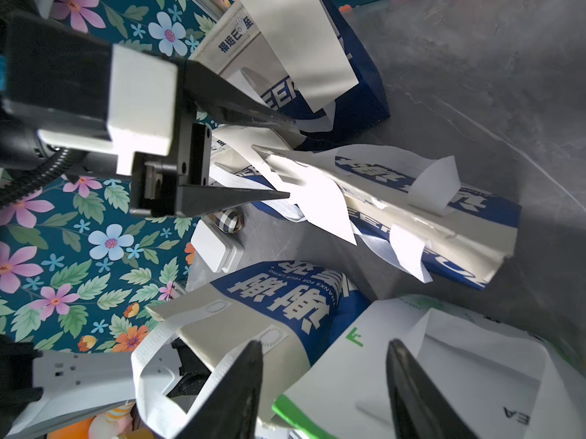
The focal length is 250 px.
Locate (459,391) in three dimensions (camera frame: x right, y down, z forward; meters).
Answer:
(0.124, 0.119, 0.174)

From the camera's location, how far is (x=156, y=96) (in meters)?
0.10

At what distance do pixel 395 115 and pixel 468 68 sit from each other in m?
0.12

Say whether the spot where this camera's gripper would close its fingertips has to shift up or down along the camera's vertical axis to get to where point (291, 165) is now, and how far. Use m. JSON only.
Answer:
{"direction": "up", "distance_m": 0.089}

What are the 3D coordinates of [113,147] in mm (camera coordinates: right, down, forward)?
(-72, -27, 107)

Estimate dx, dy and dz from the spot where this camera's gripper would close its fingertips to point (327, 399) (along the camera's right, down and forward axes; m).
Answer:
(0.015, 0.071, 0.081)

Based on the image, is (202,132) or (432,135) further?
(432,135)

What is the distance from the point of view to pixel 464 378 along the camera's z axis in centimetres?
18.4

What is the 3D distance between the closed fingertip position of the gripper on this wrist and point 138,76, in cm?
12.1

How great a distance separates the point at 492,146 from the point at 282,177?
0.31 metres

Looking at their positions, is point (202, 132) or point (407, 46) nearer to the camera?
point (202, 132)

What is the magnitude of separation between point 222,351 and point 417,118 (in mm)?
413

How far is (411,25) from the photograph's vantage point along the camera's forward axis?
425mm

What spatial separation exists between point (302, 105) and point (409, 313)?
0.29 meters

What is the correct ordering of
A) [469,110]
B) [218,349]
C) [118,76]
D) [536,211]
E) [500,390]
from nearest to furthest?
[118,76]
[500,390]
[218,349]
[536,211]
[469,110]

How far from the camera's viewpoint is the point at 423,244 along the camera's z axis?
15.7 centimetres

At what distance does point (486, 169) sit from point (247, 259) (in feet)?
1.64

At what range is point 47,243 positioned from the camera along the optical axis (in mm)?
595

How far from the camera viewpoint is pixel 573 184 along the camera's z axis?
25.7 centimetres

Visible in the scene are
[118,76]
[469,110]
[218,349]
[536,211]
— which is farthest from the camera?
[469,110]

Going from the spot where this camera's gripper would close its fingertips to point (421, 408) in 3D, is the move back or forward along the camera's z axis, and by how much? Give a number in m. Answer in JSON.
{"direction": "back", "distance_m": 0.035}

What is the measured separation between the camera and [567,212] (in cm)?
25.8

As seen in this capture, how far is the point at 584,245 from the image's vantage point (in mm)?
245

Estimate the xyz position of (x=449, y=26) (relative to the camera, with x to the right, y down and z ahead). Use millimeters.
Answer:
(262, -302, 380)

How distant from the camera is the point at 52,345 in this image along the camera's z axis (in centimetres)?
65.1

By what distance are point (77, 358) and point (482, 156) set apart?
0.61 m

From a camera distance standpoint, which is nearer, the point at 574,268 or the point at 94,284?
the point at 574,268
